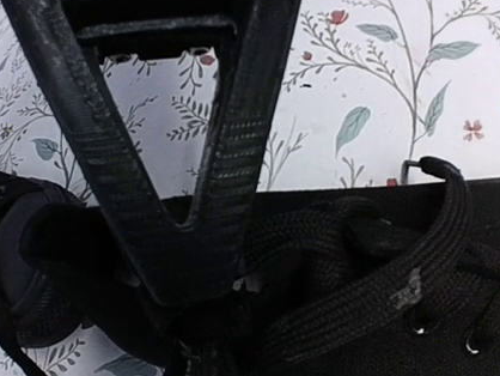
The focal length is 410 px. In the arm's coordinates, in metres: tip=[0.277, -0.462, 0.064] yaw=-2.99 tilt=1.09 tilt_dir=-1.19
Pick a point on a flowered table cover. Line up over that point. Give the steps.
Flowered table cover: at (439, 43)
Spot straight below the gripper: (264, 366)
Gap right in the image ≈ 0.105 m
Gap up in the image ≈ 0.131 m
Image right, in the arm's axes = (cos(yaw), sin(yaw)) = (cos(-2.99), sin(-2.99)) = (-0.989, -0.151)
Image up, in the arm's axes = (-sin(yaw), cos(yaw)) = (0.151, -0.989)
Move = gap right × image right + gap up × image up = 0.105 × (-0.989, -0.151) + 0.131 × (0.151, -0.989) = (-0.084, -0.145) m
Goal = tip + move = (0.277, -0.462) + (-0.084, -0.145) = (0.193, -0.607) m
Length of the move = √((-0.084)² + (-0.145)²) = 0.168 m
Lined up before the move (within 0.02 m)? 0.168 ≥ 0.02, so no
